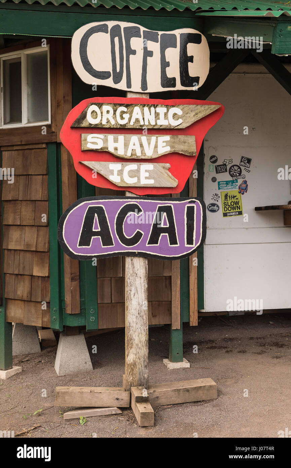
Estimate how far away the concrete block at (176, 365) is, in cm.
454.7
